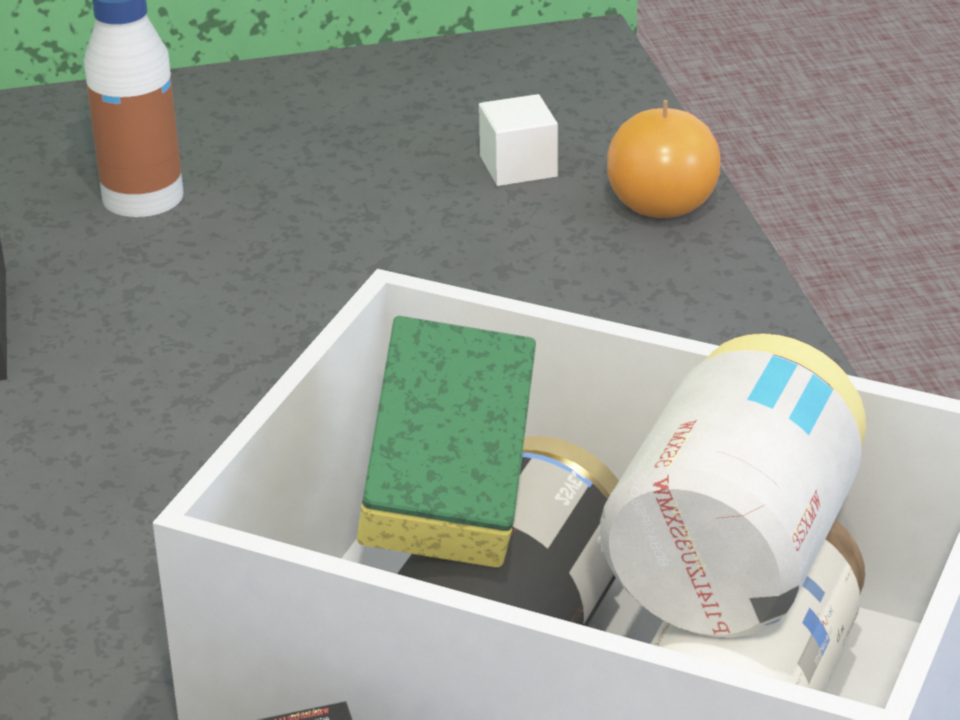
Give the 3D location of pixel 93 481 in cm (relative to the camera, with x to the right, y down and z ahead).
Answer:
(-18.9, 5.9, 109.9)

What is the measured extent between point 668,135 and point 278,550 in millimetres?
476

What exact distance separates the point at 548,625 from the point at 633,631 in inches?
7.00

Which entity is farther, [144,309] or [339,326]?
[144,309]

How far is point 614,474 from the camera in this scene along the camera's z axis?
1.02 meters

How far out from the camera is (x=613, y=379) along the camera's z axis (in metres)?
1.00

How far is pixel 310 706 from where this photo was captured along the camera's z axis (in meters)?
0.90

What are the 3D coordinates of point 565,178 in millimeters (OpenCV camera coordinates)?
(51, -108, 1332)

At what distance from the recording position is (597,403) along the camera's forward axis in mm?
1007

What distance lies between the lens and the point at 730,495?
33.12 inches

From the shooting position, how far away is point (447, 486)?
89.2 cm

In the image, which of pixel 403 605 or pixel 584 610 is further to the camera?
pixel 584 610

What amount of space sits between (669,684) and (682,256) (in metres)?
0.48

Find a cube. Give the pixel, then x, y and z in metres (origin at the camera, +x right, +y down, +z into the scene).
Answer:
(518, 140), at (0.022, -0.128, 1.311)

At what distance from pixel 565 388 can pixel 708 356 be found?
0.298 feet

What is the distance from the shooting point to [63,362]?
1184 millimetres

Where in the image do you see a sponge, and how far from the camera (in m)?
(448, 442), 0.904 m

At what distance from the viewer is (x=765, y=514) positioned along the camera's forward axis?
0.84 meters

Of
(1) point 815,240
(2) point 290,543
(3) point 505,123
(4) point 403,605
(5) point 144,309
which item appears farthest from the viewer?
(1) point 815,240
